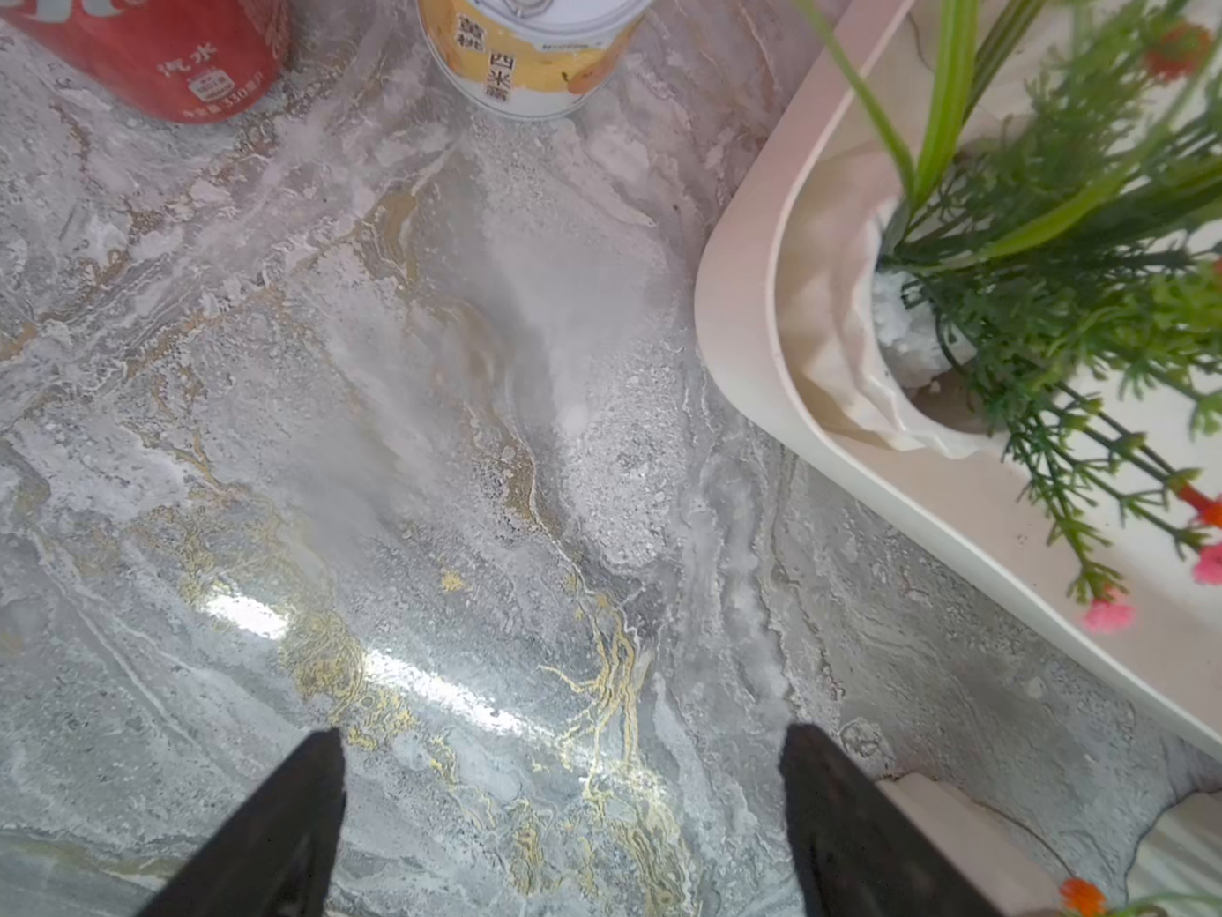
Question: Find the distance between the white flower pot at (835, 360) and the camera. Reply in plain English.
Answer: About 6.6 inches from the camera.

